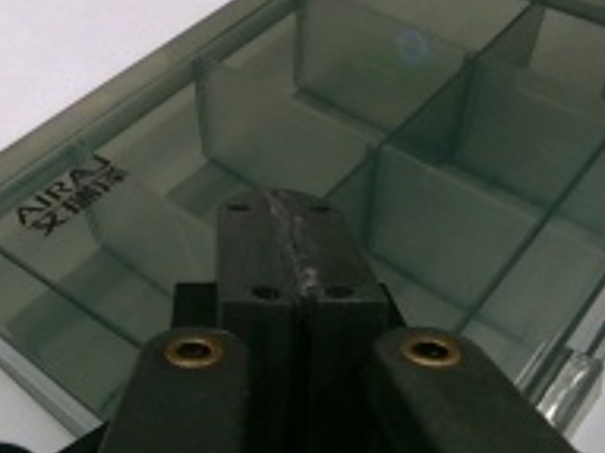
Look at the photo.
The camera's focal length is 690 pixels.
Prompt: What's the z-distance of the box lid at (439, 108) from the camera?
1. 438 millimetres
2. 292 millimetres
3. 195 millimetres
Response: 3.

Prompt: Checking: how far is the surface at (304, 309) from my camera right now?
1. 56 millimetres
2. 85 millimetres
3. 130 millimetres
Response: 2.

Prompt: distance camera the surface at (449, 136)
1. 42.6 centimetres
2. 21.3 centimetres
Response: 2.

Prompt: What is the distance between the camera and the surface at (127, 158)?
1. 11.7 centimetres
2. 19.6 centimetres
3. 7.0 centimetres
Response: 2.

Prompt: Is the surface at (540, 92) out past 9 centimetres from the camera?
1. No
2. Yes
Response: 2.

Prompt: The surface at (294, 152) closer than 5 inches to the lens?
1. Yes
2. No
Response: 2.

